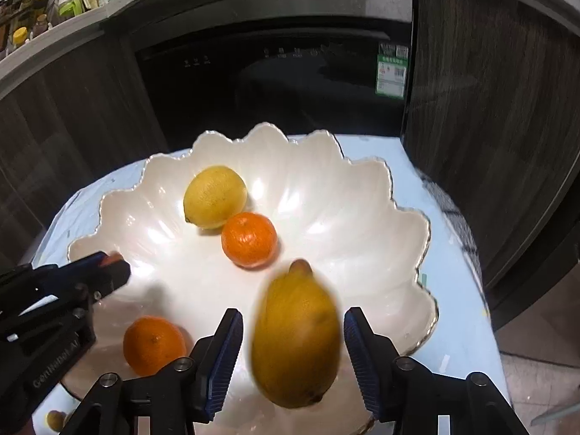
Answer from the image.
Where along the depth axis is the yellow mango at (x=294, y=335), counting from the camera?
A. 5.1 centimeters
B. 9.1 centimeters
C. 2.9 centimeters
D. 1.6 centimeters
B
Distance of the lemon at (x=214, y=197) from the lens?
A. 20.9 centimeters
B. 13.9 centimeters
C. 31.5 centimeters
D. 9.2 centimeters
A
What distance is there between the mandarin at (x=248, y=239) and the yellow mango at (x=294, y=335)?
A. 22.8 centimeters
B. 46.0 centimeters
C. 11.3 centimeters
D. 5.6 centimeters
C
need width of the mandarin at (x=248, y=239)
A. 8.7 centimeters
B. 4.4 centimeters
B
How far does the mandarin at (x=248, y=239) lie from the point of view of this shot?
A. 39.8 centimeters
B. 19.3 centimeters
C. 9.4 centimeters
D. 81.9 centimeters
B
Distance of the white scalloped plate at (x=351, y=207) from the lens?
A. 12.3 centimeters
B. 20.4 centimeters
B
